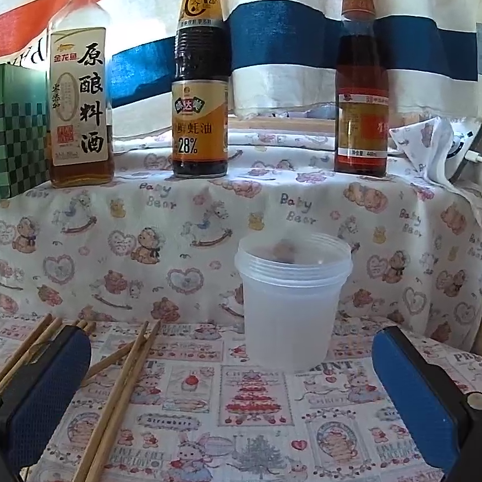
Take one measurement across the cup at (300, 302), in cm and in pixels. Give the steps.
Real size ≈ 7.6 cm
Endpoints: (242, 289), (337, 311)
Size in pixels = sqrt((337 - 242)^2 + (311 - 289)^2) = 98 px
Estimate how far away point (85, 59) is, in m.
0.278
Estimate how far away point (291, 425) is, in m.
0.208
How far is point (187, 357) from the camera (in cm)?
29.0
